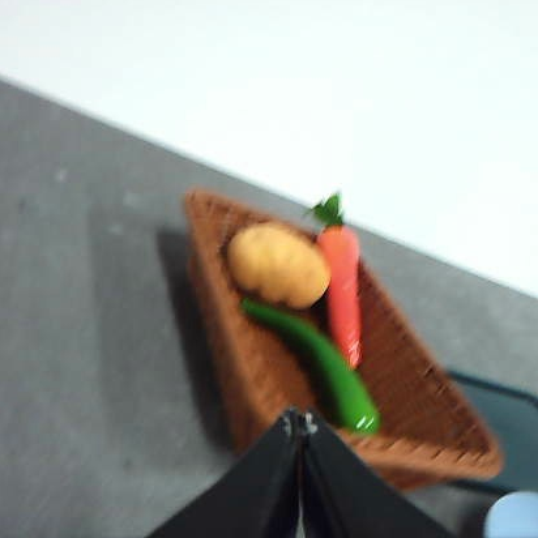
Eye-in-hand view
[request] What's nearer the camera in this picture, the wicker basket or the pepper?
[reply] wicker basket
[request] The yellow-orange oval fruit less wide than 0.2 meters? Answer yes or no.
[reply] Yes
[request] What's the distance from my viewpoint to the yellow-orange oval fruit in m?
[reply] 0.491
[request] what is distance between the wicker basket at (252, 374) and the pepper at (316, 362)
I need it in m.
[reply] 0.124
